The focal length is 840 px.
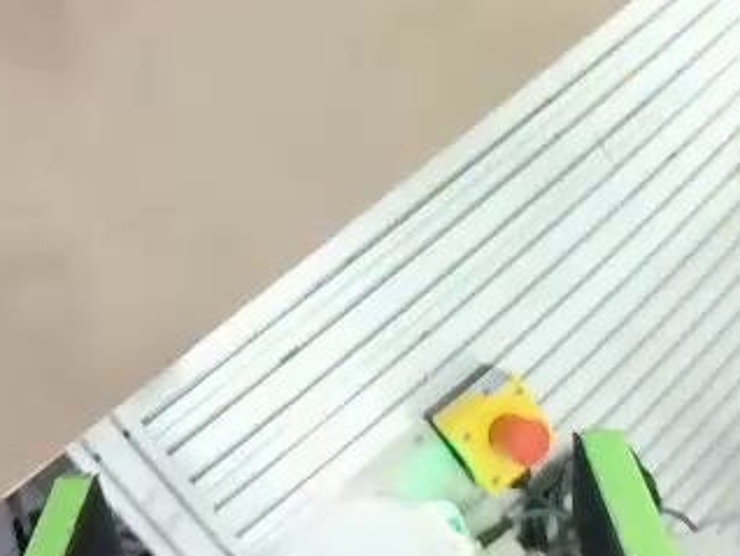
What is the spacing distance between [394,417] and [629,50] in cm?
40.8

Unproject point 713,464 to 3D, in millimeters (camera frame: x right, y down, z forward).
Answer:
(362, 198, 830)

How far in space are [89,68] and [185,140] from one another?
0.073m

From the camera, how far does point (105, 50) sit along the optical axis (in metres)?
0.477

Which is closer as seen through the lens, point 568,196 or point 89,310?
point 89,310

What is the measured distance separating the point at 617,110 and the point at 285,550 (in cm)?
49.4

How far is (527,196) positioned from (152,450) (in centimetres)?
38.3

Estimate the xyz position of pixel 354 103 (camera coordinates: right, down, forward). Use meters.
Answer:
(-0.009, -0.111, 0.533)

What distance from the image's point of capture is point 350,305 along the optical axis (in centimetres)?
68.7

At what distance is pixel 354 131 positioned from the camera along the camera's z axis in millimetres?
534

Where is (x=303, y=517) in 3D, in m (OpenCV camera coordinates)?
(-0.053, 0.198, 0.679)

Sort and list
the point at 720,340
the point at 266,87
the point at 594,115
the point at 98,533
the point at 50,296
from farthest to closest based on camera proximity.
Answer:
the point at 720,340
the point at 594,115
the point at 266,87
the point at 50,296
the point at 98,533

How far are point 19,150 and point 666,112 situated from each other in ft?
1.959

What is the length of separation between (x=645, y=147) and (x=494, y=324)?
0.231 metres

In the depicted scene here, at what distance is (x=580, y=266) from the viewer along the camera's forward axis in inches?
29.85

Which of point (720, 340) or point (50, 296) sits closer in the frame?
point (50, 296)

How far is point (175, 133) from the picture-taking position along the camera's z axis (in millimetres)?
496

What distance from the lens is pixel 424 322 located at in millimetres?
709

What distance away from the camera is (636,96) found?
0.770 metres

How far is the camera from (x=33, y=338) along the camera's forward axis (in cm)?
47.4

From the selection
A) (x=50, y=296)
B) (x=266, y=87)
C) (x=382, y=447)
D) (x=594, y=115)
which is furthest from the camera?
(x=594, y=115)

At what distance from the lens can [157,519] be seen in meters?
0.641

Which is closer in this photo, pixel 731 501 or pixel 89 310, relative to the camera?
pixel 89 310
